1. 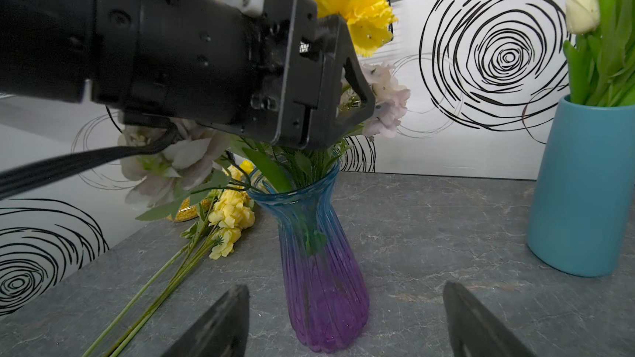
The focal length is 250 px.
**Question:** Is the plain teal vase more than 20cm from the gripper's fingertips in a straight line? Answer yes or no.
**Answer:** yes

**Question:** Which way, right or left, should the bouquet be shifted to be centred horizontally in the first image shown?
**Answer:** left

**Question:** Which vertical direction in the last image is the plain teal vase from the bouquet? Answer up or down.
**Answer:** down

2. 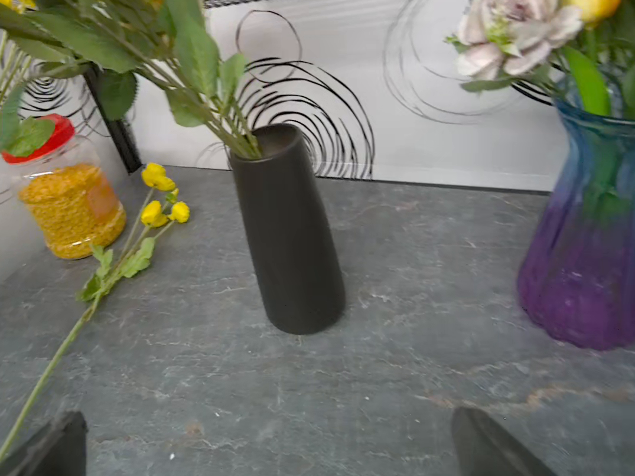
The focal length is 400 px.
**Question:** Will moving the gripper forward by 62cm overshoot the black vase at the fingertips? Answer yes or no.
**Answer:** yes

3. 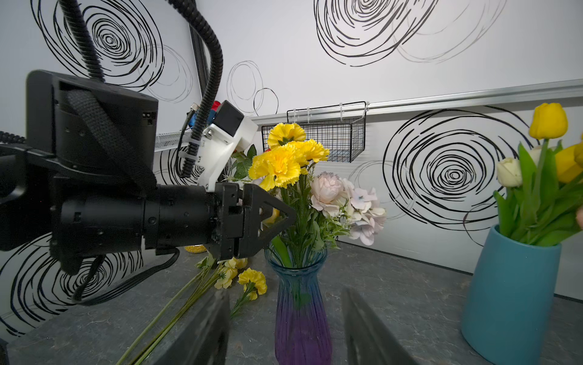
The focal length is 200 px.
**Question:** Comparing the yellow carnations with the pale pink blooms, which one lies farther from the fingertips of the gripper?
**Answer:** pale pink blooms

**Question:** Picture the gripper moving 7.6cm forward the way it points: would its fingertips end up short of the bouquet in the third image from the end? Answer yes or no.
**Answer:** yes

